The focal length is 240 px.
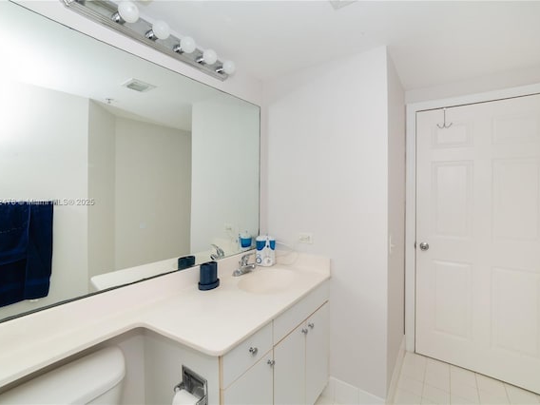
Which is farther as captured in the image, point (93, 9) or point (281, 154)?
point (281, 154)

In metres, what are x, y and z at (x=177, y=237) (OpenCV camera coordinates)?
(-0.55, 0.21, 1.46)

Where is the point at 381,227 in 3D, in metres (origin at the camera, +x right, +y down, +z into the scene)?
(0.72, 0.16, 1.53)

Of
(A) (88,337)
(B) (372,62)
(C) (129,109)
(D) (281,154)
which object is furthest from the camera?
(D) (281,154)

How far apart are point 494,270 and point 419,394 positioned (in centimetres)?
110

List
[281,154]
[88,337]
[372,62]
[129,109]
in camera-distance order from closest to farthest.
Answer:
[88,337], [129,109], [372,62], [281,154]

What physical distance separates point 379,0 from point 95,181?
1.61 m

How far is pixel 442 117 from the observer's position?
201cm

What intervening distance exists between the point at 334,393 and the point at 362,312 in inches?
24.9

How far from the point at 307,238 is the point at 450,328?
1.50 m

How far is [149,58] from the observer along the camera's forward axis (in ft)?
4.26

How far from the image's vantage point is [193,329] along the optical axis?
1.02 m

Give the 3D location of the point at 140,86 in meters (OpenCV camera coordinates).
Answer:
(-0.68, -0.61, 1.30)

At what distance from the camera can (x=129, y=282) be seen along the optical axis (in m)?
1.22

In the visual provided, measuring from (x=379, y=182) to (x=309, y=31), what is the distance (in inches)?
39.1

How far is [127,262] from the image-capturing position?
1.24 meters

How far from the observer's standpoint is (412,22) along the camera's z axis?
1311mm

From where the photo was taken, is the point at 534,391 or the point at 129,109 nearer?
the point at 129,109

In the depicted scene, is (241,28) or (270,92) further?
(270,92)

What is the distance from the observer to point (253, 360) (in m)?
1.07

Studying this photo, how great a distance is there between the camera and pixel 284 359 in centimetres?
127

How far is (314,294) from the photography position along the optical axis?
5.05ft

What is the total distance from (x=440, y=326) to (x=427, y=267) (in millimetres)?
508
